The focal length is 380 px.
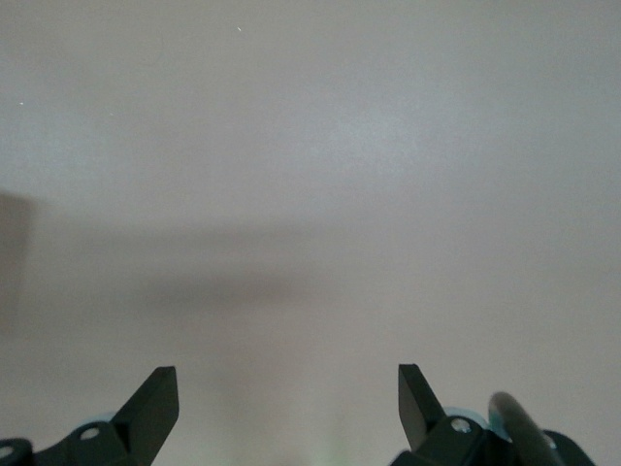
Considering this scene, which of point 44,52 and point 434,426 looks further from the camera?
point 44,52

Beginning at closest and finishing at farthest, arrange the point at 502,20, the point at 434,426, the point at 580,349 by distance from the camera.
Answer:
the point at 434,426 < the point at 502,20 < the point at 580,349

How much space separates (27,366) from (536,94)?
3.196 feet

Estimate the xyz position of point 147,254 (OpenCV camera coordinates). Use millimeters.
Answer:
(-280, 34, 630)

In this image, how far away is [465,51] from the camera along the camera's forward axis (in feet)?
1.89

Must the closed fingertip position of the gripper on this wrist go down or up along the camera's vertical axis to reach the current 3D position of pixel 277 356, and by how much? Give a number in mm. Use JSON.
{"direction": "down", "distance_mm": 153}

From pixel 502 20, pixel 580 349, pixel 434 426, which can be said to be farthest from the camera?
pixel 580 349

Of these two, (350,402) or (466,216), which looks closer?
(466,216)

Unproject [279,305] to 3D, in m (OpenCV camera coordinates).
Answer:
(-0.056, 0.120, 0.639)

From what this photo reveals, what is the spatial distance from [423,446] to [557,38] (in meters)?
0.69

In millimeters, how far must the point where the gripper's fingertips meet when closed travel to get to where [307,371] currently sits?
524

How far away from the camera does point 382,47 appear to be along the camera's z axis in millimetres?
576

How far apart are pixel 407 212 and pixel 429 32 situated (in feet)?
0.91

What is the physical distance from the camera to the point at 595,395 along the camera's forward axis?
65.4 cm

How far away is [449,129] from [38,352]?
80.0 cm

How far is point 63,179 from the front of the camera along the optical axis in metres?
0.61

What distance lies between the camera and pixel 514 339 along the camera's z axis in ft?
2.10

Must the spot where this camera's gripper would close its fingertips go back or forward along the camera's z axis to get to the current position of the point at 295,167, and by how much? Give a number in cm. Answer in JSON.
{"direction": "forward", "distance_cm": 44.2}

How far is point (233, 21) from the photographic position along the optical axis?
57.4 centimetres

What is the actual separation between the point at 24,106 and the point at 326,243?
1.751 ft

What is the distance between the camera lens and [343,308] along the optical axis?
25.12 inches

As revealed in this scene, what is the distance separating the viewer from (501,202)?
60.9 cm

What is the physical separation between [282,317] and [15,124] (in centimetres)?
53.8

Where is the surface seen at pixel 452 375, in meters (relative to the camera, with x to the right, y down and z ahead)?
(0.244, 0.246, 0.652)

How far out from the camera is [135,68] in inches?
23.10

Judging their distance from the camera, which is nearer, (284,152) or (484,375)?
(284,152)

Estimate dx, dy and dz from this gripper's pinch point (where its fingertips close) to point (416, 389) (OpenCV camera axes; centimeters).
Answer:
(4.6, -0.7, -3.7)
